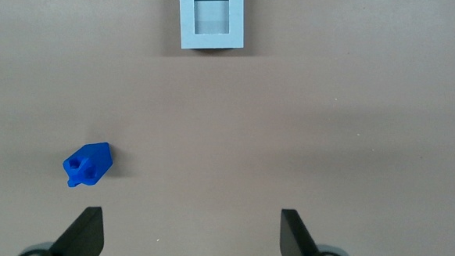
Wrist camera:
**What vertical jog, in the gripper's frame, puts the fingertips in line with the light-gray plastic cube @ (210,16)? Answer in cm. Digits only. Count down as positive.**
-14.3

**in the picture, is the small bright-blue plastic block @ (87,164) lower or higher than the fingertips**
higher

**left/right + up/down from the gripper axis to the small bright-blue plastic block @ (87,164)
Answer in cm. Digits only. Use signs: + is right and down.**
(-19.5, 8.3)

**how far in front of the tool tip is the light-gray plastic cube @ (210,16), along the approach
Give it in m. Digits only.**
0.303

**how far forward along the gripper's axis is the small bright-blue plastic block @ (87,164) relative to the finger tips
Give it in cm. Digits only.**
31.2

